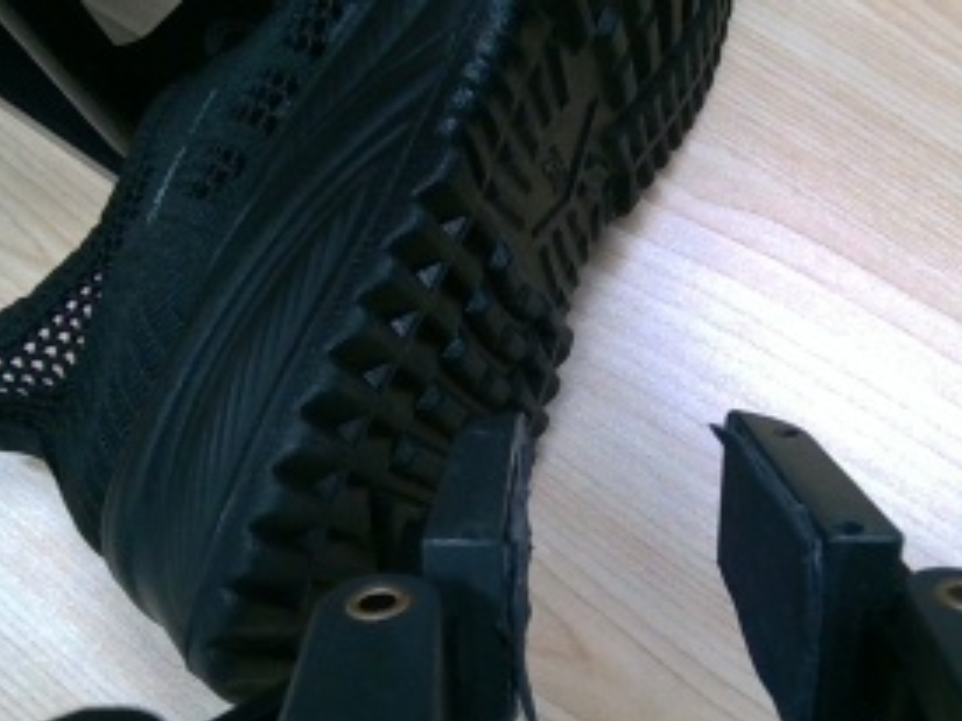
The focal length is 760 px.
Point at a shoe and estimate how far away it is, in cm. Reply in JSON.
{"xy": [302, 306], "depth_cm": 11.6}
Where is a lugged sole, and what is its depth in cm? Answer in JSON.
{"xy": [432, 351], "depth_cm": 13.3}
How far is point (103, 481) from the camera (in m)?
0.131
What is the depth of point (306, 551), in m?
0.117
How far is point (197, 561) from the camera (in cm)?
11.3
